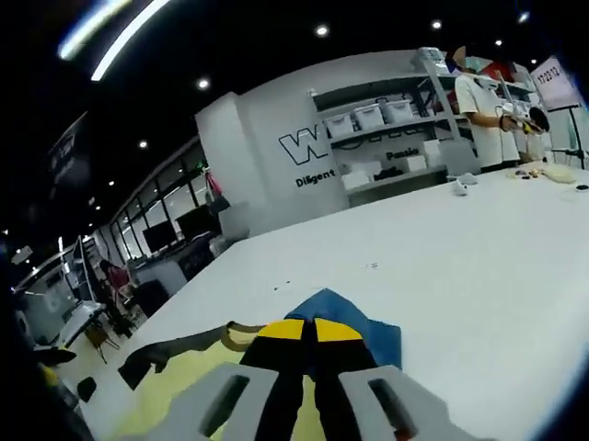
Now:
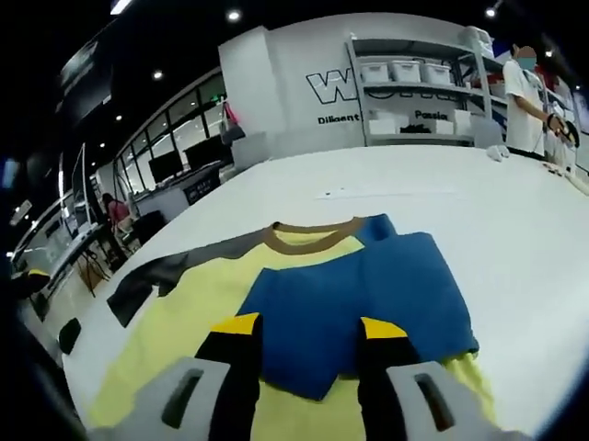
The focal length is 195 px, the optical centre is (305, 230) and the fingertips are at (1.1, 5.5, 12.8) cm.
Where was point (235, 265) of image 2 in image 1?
[202, 356]
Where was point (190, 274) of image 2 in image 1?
[173, 360]
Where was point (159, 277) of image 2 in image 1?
[155, 359]
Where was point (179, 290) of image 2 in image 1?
[168, 370]
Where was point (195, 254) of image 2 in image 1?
[176, 344]
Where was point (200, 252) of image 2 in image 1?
[179, 342]
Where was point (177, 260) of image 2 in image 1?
[165, 347]
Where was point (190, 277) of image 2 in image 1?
[173, 361]
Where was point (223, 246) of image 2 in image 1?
[196, 339]
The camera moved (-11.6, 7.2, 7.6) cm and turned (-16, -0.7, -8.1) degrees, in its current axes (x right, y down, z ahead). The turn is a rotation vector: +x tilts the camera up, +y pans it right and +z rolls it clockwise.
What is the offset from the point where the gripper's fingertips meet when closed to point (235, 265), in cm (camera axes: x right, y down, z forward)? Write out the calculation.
Same point in image 1: (202, 356)
Lens distortion: too large to triangulate
Estimated depth ≈ 22.7 cm
Right of the camera ≈ -8.8 cm
Down from the camera ≈ 4.4 cm
From the fingertips = (right, down, depth) - fingertips = (-8.8, 4.4, 22.7) - (1.1, 5.5, 12.8) = (-9.9, -1.1, 9.9) cm
If I closed now, would that point be between the fingertips? no
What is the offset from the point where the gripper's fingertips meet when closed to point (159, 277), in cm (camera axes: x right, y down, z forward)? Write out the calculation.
Same point in image 1: (155, 359)
Lens distortion: too large to triangulate
Estimated depth ≈ 22.9 cm
Right of the camera ≈ -22.3 cm
Down from the camera ≈ 7.1 cm
From the fingertips = (right, down, depth) - fingertips = (-22.3, 7.1, 22.9) - (1.1, 5.5, 12.8) = (-23.4, 1.6, 10.1) cm
If I closed now, would that point be between the fingertips? no
